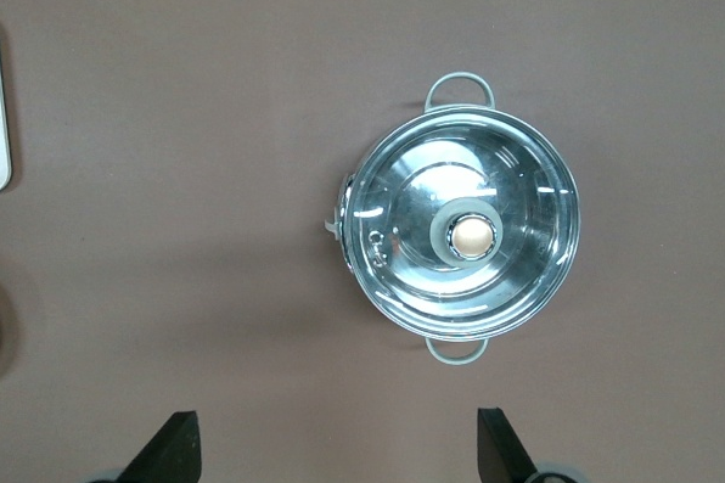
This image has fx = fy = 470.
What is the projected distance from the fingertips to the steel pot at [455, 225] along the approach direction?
Depth-wise, along the approach, the steel pot at [455, 225] lies in front of the fingers by 27.7 cm.
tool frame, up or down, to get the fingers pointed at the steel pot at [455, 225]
In the gripper's frame, the vertical direction toward the steel pot at [455, 225] is up.
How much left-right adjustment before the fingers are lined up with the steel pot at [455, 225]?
The arm's lateral step to align the jaws with the steel pot at [455, 225] is 9.2 cm to the right.
